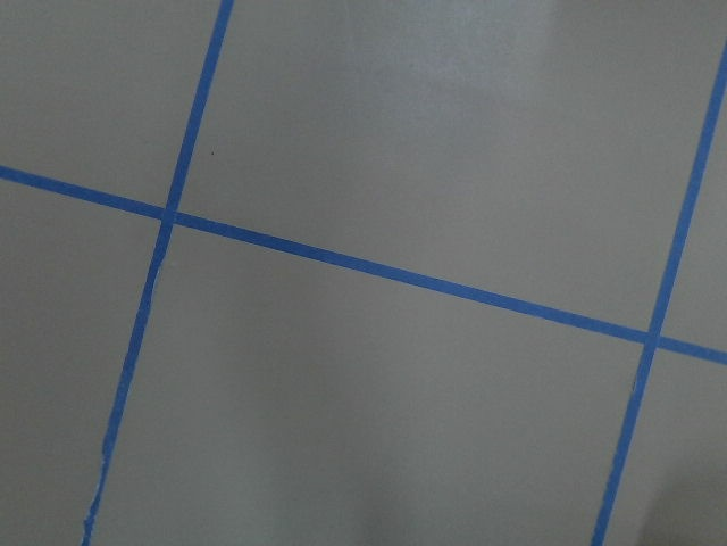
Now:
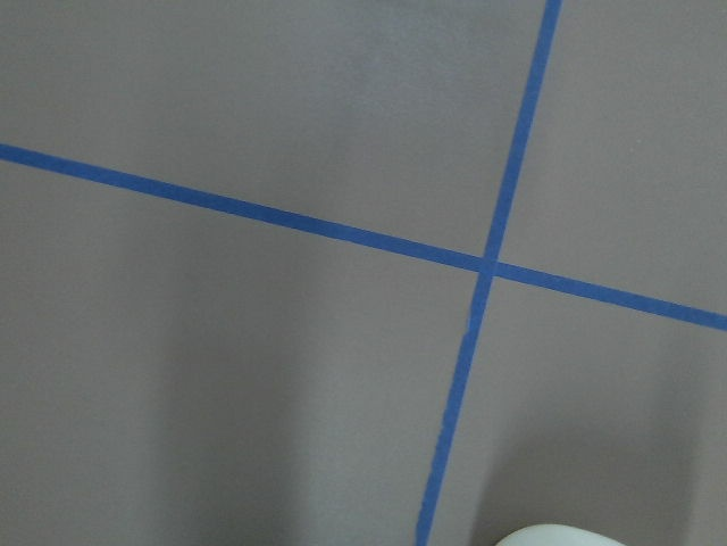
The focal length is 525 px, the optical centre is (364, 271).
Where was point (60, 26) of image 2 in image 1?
[311, 140]
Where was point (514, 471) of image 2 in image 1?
[669, 507]
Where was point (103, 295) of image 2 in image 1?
[341, 356]
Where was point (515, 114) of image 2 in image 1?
[677, 215]
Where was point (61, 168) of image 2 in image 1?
[310, 254]
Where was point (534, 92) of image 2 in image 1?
[693, 197]
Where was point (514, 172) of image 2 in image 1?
[675, 262]
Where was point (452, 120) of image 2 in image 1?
[626, 219]
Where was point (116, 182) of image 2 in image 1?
[353, 266]
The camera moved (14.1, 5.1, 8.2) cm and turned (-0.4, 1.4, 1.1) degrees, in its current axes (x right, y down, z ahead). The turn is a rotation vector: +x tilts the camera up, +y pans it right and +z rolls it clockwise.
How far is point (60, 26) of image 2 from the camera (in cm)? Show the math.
Match in image 1: (311, 140)
Lens distortion: small
Without the rotation = (311, 140) rotated by (0.4, -1.4, -1.1) degrees = (295, 137)
Parallax in x = 295 - 60 = 235 px
Pixels from centre = 295 - 364 = -69 px
Depth = (focal length * move right - pixels from centre * move ahead) / parallax = (525 * 14.1 - (-69) * 8.2) / 235 = (7402.5 - (-565.8)) / 235 = 7968.3 / 235 = 33.9 cm
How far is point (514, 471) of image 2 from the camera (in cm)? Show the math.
Match in image 1: (669, 507)
Lens distortion: small
Without the rotation = (669, 507) rotated by (0.4, -1.4, -1.1) degrees = (656, 494)
Parallax in x = 656 - 514 = 142 px
Pixels from centre = 656 - 364 = 292 px
Depth = (focal length * move right - pixels from centre * move ahead) / parallax = (525 * 14.1 - 292 * 8.2) / 142 = (7402.5 - 2394.4) / 142 = 5008.1 / 142 = 35.3 cm
